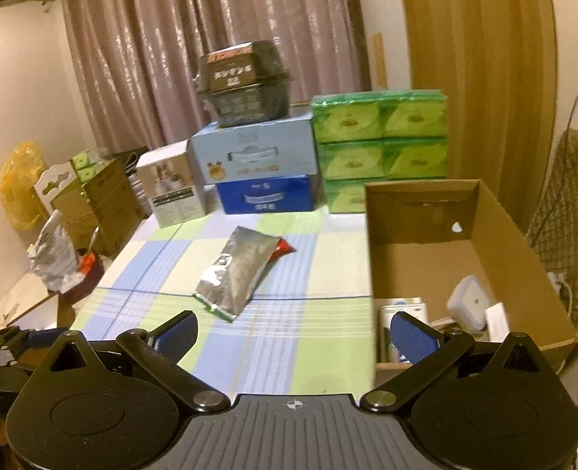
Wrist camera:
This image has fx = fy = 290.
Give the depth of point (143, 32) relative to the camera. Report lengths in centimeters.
127.1

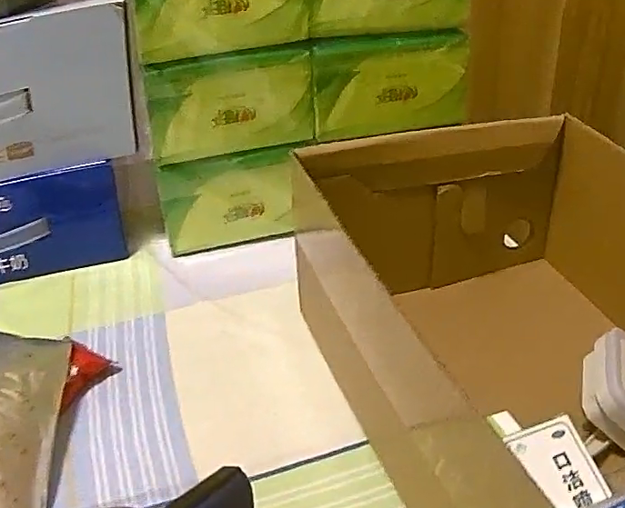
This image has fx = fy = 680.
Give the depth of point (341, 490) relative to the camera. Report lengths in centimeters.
36.5

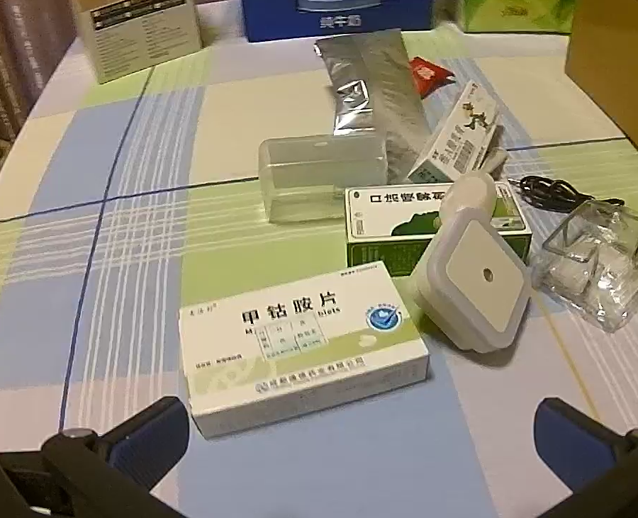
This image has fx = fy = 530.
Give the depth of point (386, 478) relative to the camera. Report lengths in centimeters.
23.9

